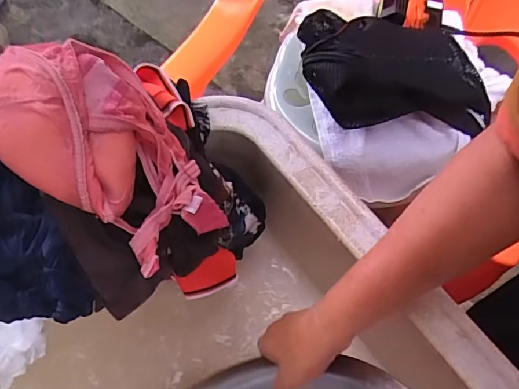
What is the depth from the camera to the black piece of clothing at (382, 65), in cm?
49.9
